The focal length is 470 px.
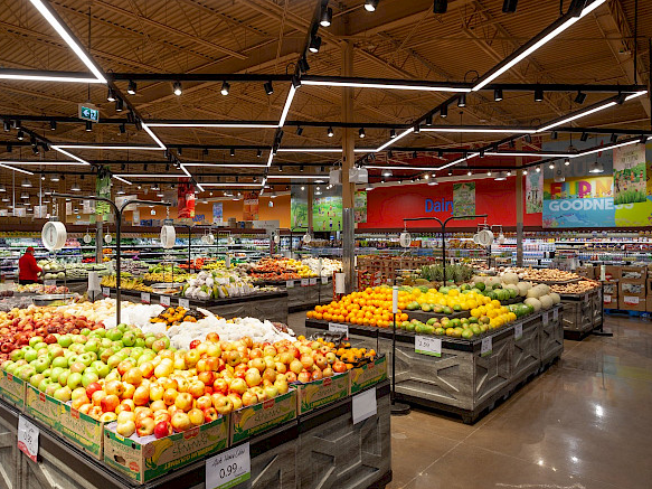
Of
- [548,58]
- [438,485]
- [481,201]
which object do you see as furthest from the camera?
[481,201]

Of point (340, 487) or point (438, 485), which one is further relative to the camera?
point (438, 485)

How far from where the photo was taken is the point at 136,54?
999 cm

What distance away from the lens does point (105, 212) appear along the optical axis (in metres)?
12.5

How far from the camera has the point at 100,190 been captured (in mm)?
12780

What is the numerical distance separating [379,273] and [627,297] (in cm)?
579

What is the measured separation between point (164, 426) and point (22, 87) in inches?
494

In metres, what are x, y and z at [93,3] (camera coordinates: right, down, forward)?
(-3.81, -3.94, 7.25)

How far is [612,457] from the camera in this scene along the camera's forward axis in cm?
422

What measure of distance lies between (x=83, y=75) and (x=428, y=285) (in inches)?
235

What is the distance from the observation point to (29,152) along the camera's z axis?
64.6ft

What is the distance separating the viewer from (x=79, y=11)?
7.82 m

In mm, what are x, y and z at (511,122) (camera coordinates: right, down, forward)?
(6041, -4054, 16396)

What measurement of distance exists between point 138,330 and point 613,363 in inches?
272

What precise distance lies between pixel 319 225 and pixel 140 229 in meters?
9.55

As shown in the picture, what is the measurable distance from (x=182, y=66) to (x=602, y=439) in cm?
1038

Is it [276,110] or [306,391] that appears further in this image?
[276,110]

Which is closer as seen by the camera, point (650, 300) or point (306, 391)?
point (306, 391)

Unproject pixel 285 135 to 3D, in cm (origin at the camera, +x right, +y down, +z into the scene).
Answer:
(-169, -438, 1890)

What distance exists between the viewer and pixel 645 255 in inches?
529

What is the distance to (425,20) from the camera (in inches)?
343

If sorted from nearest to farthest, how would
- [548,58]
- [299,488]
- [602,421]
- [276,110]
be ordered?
[299,488]
[602,421]
[548,58]
[276,110]

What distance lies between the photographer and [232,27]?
9.00m
